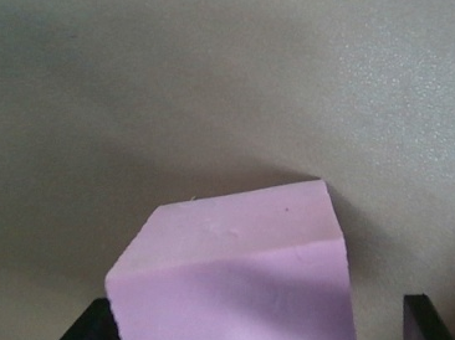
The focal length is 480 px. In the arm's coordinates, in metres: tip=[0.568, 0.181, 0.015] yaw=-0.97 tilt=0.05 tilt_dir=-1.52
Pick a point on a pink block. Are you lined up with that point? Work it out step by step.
Pink block: at (244, 314)
Spot straight below the gripper: (263, 303)
Gap right in the image ≈ -0.004 m
Gap up in the image ≈ 0.019 m (measured in the arm's xy plane; from this camera angle, the point appears below the landing spot)
Image right, in the arm's axes = (cos(yaw), sin(yaw)) = (cos(-0.97), sin(-0.97)) = (0.565, -0.825)
Image up, in the arm's axes = (-sin(yaw), cos(yaw)) = (0.825, 0.565)
Move = gap right × image right + gap up × image up = -0.004 × (0.565, -0.825) + 0.019 × (0.825, 0.565) = (0.013, 0.014) m
Goal = tip + move = (0.568, 0.181) + (0.013, 0.014) = (0.581, 0.195) m
Distance to move = √(0.013² + 0.014²) = 0.019 m
Lined up (within 0.02 m)? 0.019 < 0.02, so yes
